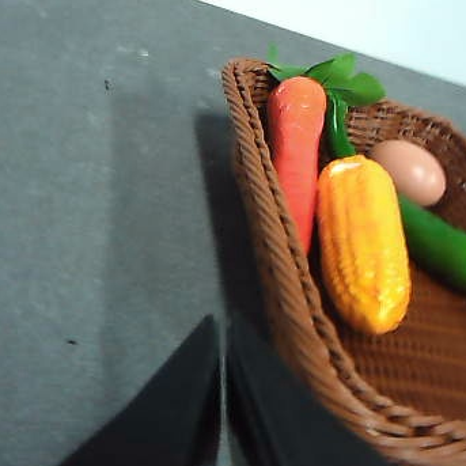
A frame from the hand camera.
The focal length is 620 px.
The red-orange carrot and the beige egg differ in distance from the gripper's fingertips, and the closer object is the red-orange carrot.
In this photo, the way the green pepper must go, left or right, to reach the red-orange carrot is left.
Vertical direction in the photo, the red-orange carrot to the corn: down.
Best lateral move for the gripper to line up with the corn: right.
